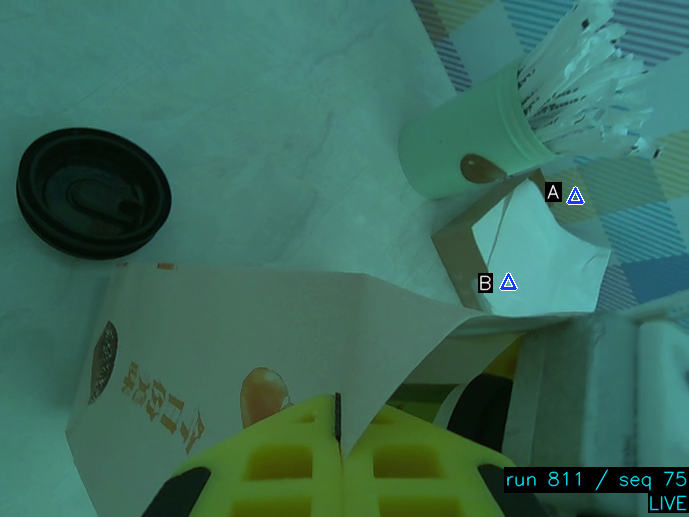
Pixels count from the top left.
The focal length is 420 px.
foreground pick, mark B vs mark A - Mark B.
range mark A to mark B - 9.2 inches.
